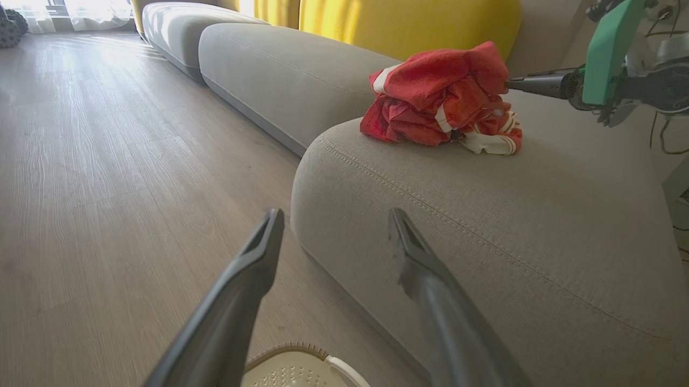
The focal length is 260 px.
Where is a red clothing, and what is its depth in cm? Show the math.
Location: (436, 90)
Edges: (371, 85), (499, 97)
Apparent size = √((499 - 371)² + (97 - 85)²) = 129 px
Physical size ≈ 19.0 cm
Depth = focal length · physical size / apparent size = 260 · 19.0 / 129 = 38.3 cm
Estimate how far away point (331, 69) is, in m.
0.799
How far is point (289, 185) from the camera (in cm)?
89.1
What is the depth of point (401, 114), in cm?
38.5
